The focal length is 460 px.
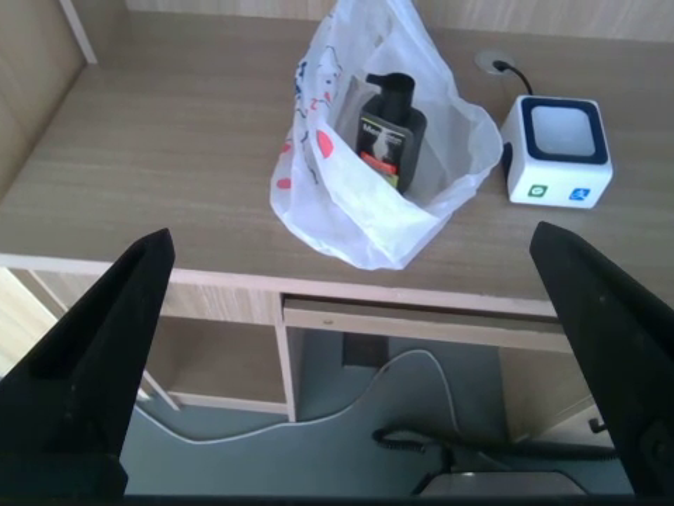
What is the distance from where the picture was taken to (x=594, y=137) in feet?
1.680

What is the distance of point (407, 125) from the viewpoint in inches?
17.58

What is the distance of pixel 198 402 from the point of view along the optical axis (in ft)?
3.347

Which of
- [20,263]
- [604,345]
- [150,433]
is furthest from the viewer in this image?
[150,433]

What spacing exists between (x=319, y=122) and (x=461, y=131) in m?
0.192

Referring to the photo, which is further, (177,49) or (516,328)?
(177,49)

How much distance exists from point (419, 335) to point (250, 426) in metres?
0.613

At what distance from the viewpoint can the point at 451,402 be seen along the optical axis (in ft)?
3.588

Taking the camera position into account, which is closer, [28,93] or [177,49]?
[28,93]

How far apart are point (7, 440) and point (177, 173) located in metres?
0.491

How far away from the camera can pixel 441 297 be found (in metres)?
0.461

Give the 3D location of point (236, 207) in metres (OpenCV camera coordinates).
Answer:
(-0.110, -0.049, 0.502)

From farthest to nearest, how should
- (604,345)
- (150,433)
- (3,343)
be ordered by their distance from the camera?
(150,433), (3,343), (604,345)

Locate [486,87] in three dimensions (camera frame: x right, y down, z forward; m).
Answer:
(0.198, -0.220, 0.646)

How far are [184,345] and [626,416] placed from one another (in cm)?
101.7

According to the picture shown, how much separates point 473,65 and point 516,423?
2.435 ft

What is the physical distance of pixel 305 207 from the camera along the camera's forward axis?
45.1cm

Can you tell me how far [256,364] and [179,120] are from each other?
1.946ft

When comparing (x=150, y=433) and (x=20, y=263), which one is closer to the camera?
(x=20, y=263)

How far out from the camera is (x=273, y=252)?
18.53 inches

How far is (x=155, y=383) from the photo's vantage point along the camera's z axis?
0.880 metres

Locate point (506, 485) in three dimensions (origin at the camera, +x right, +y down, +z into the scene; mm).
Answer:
(311, 432, 885)

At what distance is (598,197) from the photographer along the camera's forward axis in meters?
0.545
